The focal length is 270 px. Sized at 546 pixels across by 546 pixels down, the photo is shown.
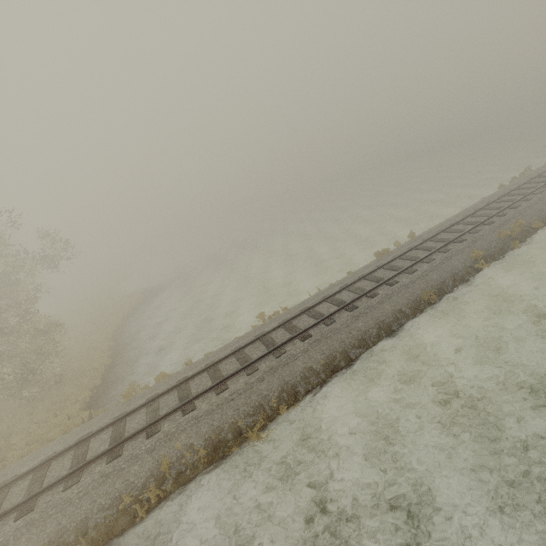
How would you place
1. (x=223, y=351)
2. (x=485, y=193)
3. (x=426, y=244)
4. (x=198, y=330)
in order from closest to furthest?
(x=223, y=351) < (x=426, y=244) < (x=198, y=330) < (x=485, y=193)

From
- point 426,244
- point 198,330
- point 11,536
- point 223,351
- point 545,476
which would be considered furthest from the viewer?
point 198,330

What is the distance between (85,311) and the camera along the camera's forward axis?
1346 inches

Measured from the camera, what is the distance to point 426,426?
8258 mm

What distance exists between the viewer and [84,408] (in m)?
14.7

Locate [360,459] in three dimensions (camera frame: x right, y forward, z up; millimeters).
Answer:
(2552, 7969, -5441)

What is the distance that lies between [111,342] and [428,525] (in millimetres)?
22582

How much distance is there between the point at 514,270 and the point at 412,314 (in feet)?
21.0

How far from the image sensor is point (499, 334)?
1055 centimetres

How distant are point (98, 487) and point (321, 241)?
2642 centimetres

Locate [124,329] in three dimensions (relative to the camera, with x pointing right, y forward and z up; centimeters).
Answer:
(-1326, 2431, -505)

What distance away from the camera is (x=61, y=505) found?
8727mm

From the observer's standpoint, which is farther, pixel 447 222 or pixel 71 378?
pixel 447 222

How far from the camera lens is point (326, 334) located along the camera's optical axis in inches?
481

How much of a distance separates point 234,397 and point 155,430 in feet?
10.1

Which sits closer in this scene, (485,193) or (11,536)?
(11,536)

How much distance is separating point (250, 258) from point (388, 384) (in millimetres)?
24598

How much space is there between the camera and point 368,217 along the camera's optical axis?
110 ft

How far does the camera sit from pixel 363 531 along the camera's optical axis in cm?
643

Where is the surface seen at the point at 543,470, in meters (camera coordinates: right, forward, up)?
(6.37, 6.44, -4.66)

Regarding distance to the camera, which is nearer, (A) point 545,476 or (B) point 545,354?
(A) point 545,476

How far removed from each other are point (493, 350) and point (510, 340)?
0.80 m
